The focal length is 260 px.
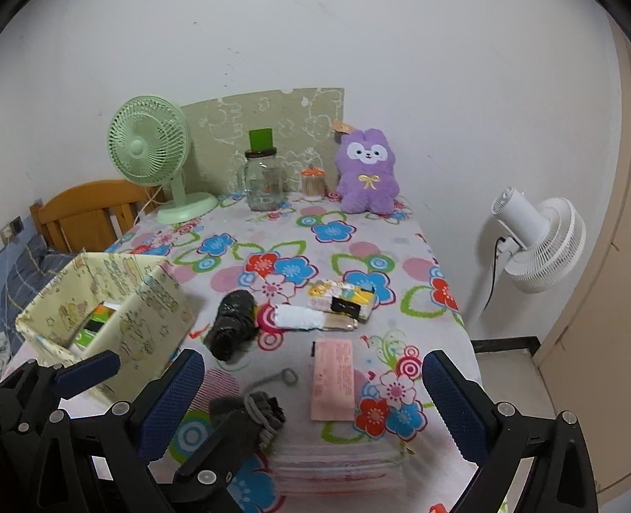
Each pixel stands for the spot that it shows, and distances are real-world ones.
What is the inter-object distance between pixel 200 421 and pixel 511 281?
75.1 centimetres

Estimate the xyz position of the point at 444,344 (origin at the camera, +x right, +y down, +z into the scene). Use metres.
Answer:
(0.149, 0.099, 0.266)

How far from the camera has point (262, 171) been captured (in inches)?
21.66

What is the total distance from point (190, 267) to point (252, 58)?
543 millimetres

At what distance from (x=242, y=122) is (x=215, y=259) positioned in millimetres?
413

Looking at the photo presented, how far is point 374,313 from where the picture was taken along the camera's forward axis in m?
0.315

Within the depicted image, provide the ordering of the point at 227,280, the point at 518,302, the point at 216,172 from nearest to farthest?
the point at 227,280
the point at 216,172
the point at 518,302

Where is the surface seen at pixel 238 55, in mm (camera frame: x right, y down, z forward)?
(-195, -529, 517)

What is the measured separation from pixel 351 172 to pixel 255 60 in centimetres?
39.6

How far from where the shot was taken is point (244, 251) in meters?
0.450

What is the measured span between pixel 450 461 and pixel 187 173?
86.0cm

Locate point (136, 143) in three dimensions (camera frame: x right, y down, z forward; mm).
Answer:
(-373, -247, 424)

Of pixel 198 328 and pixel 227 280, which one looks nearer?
pixel 198 328

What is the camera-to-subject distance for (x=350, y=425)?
0.196m

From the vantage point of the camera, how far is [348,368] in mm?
240

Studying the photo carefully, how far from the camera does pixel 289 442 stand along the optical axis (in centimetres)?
18.3

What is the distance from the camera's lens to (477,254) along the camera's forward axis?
758mm

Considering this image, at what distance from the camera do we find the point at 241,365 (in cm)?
25.4

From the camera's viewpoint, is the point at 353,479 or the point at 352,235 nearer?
the point at 353,479

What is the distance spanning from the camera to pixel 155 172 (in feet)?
1.589

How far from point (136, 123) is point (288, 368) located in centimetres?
54.6

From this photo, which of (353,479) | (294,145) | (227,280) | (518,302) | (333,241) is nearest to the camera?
(353,479)
